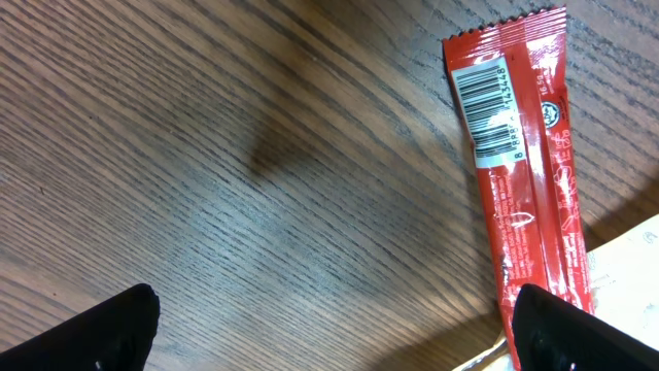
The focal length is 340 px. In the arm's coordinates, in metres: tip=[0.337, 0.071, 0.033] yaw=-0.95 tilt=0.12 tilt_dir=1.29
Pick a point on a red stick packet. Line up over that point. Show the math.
Red stick packet: pixel (507, 57)
Spot straight below the gripper: (336, 234)
Gap right in the picture ≈ 0.050 m
Gap up in the picture ≈ 0.067 m
Picture right, in the arm's axes = (cos(yaw), sin(yaw)) = (cos(-0.95), sin(-0.95)) = (0.582, -0.813)
Picture up, in the arm's axes = (-sin(yaw), cos(yaw)) = (0.813, 0.582)
Move = gap right × picture right + gap up × picture up = 0.050 × (0.582, -0.813) + 0.067 × (0.813, 0.582) = (0.084, -0.002) m
Target = tip + move = (0.337, 0.071) + (0.084, -0.002) = (0.421, 0.069) m
Distance to move = √(0.084² + (-0.002)²) = 0.084 m
Already lined up (within 0.02 m)? 0.084 ≥ 0.02, so no
